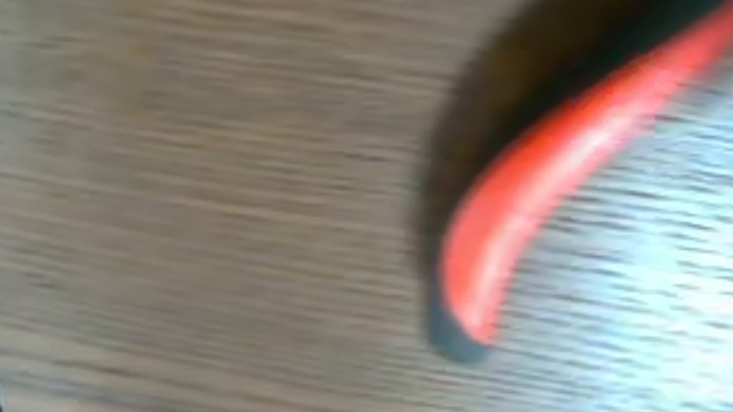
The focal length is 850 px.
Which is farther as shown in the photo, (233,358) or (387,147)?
(233,358)

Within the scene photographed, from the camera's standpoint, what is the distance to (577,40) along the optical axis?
0.358ft

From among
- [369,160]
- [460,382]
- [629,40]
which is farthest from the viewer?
[460,382]

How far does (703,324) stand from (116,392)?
112mm

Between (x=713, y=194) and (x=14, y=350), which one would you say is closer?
(x=713, y=194)

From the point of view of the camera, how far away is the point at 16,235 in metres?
0.152

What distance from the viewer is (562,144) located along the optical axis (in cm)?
11.8

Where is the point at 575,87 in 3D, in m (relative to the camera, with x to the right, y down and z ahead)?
(0.028, -0.016, 0.113)

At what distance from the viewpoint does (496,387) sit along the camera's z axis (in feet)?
0.507

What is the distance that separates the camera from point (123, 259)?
5.96 inches

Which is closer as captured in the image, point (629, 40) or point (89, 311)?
point (629, 40)

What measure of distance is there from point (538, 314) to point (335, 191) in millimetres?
40

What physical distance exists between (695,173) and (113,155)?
89mm

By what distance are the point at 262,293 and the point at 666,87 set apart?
0.077 metres

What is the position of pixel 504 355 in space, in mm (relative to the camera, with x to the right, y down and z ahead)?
(24, 25, 149)

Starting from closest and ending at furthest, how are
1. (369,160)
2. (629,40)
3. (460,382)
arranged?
(629,40) → (369,160) → (460,382)

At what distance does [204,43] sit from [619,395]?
9.2cm

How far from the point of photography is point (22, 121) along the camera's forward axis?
136 millimetres

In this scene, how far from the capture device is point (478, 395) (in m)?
0.156

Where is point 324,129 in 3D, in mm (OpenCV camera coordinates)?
(-6, -12, 126)

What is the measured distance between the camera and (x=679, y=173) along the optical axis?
119 mm

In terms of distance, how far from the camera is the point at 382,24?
113 mm
